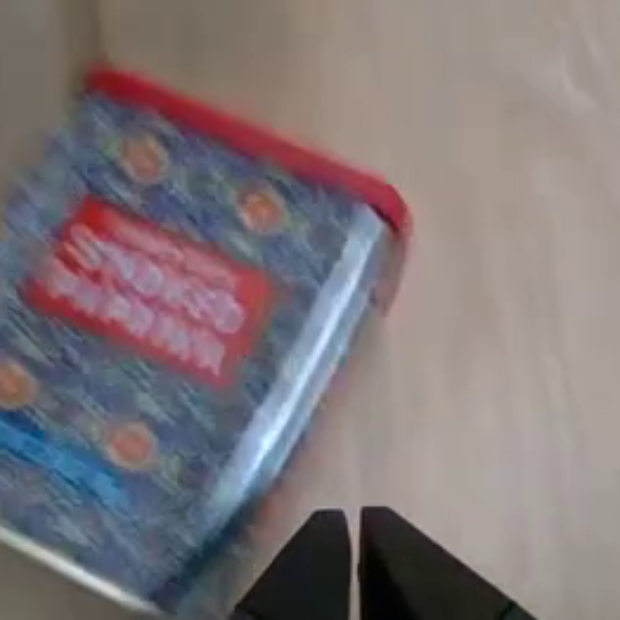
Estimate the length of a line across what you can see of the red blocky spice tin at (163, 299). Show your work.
True size ≈ 7.6 cm
Opposite edges: (16, 545), (265, 131)
Apparent size = sqrt((265 - 16)^2 + (545 - 131)^2) = 483 px
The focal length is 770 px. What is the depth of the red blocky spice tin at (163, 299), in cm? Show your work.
Distance from the camera = focal length * true size / apparent size = 770 * 7.6 / 483 = 12.1 cm
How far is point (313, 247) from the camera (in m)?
0.122
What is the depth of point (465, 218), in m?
0.176
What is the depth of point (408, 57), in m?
0.188
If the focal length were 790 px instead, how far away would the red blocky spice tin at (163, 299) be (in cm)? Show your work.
Distance from the camera = focal length * true size / apparent size = 790 * 7.6 / 483 = 12.4 cm
